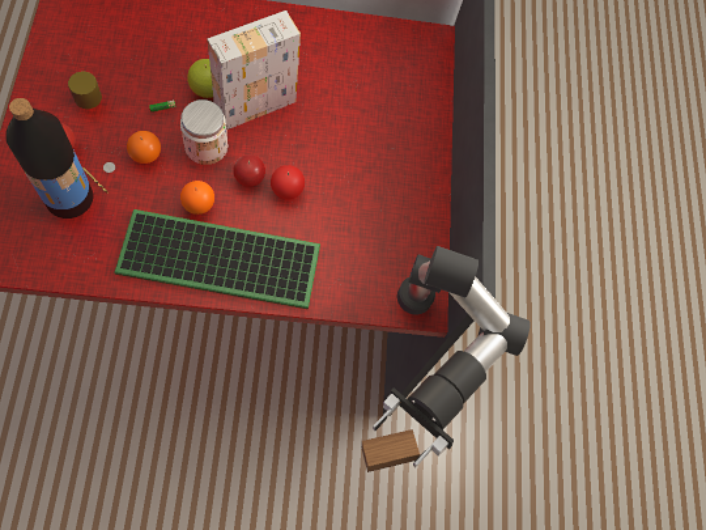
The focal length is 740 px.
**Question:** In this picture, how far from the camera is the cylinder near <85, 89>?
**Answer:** Approx. 4.7 feet.

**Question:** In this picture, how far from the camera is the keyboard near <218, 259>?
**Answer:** Approx. 4.5 feet.

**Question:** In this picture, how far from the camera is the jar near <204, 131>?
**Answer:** Approx. 4.5 feet.

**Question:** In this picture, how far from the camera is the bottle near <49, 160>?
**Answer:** Approx. 3.9 feet.

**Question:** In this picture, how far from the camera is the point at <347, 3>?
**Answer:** Approx. 5.5 feet.

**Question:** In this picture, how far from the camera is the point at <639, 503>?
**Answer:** Approx. 7.0 feet.

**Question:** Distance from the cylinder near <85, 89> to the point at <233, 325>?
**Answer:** Approx. 3.1 feet.

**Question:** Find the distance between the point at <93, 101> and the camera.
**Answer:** Approx. 4.8 feet.

